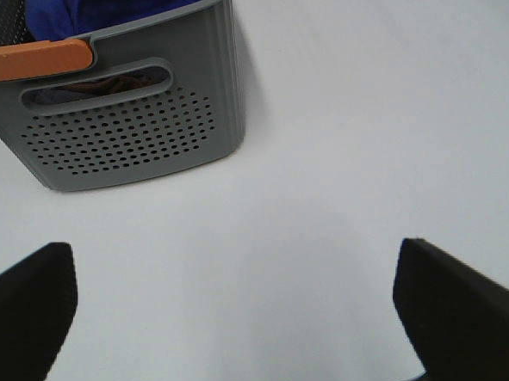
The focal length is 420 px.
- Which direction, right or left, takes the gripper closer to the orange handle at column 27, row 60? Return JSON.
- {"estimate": "left"}
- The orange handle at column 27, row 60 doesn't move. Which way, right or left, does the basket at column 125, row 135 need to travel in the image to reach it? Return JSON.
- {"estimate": "left"}
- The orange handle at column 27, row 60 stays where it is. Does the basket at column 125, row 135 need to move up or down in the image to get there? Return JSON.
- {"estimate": "up"}
